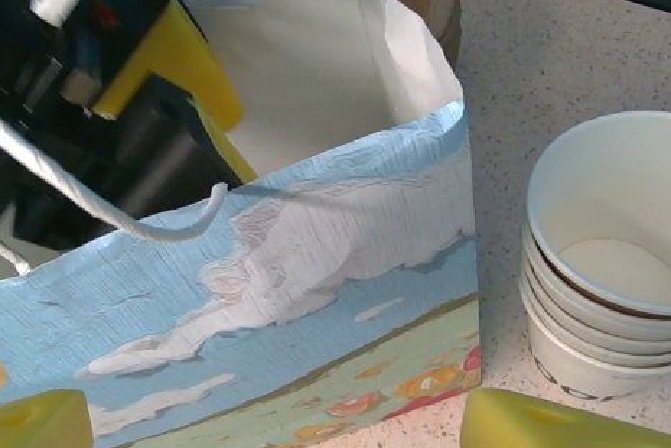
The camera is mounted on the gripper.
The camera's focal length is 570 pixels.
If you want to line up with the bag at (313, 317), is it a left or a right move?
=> right
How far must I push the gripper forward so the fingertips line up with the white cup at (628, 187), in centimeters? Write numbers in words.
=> seventeen centimetres
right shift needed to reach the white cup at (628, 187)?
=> yes
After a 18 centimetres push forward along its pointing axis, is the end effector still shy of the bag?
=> no
